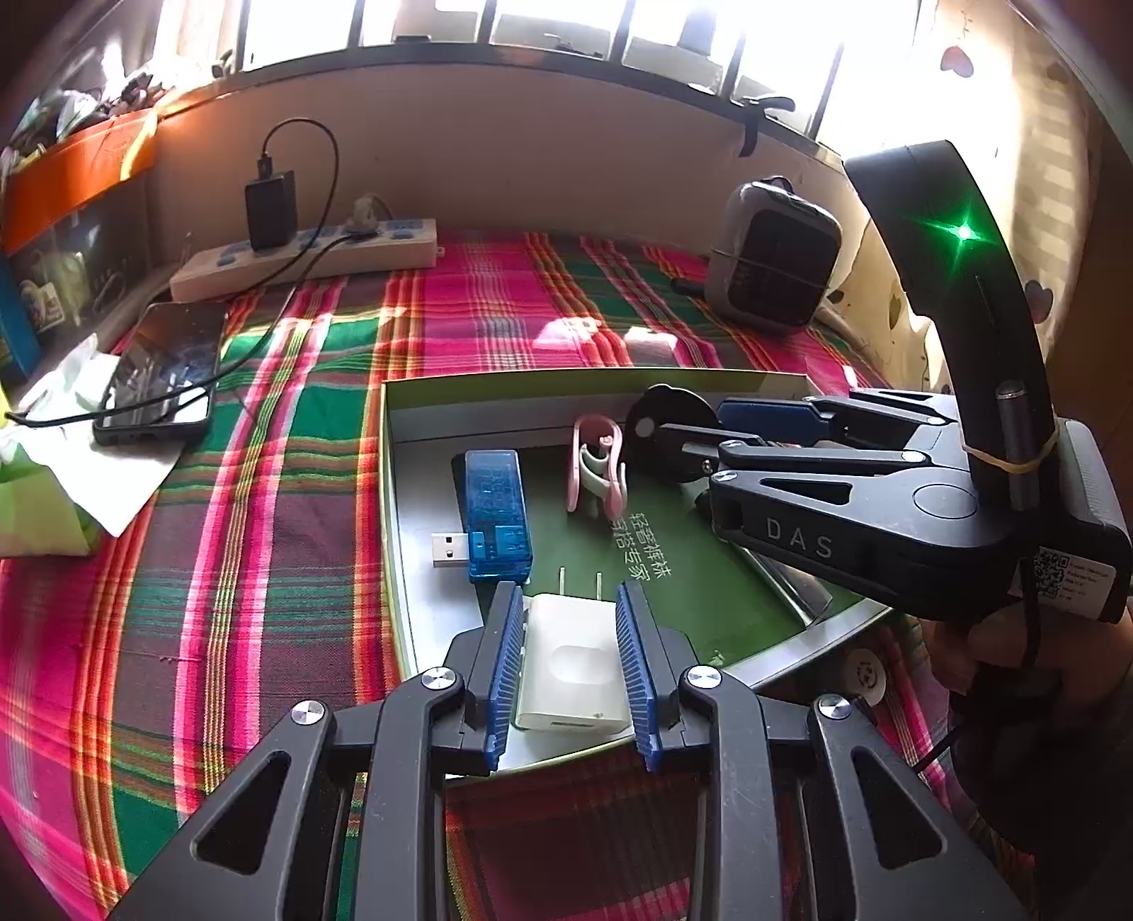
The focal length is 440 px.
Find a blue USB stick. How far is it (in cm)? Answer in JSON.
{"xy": [493, 490], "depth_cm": 15.9}
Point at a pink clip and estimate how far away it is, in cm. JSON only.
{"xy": [600, 471], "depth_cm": 17.9}
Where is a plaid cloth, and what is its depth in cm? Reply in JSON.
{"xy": [230, 542], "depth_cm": 13.8}
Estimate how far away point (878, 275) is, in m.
0.446
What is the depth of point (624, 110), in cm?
33.7
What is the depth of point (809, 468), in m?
0.109
